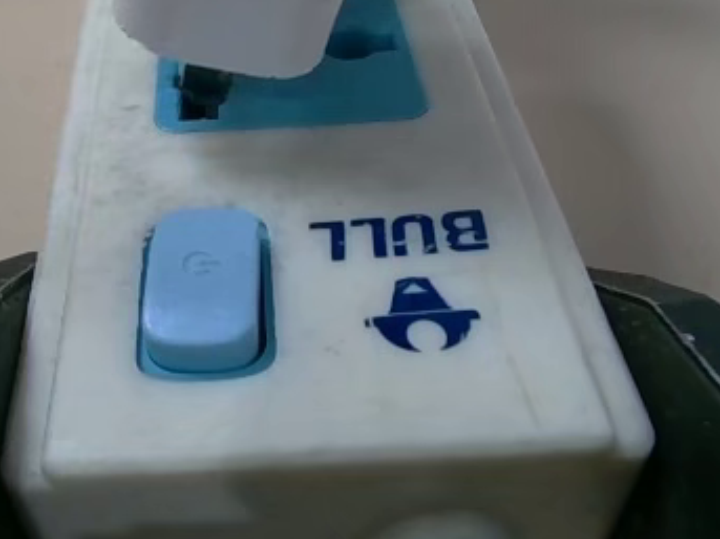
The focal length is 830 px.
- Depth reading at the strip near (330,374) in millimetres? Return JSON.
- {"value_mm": 73}
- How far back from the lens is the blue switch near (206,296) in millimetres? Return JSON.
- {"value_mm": 73}
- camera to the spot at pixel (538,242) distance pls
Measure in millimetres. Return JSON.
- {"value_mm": 83}
